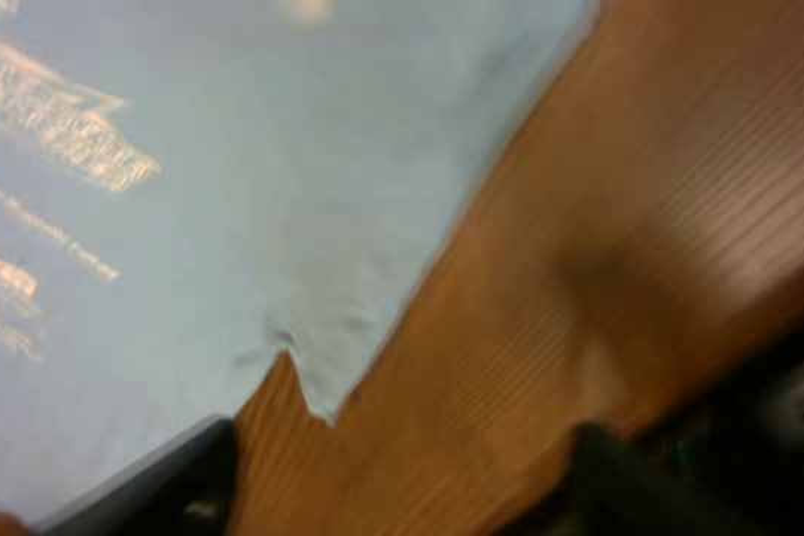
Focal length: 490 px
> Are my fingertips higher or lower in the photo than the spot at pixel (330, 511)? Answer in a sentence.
The fingertips are higher in the photo.
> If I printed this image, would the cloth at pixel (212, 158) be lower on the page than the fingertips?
No.
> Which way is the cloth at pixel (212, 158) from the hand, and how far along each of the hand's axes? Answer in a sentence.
The cloth at pixel (212, 158) is 3.7 in left, 0.9 in up and 6.3 in forward.
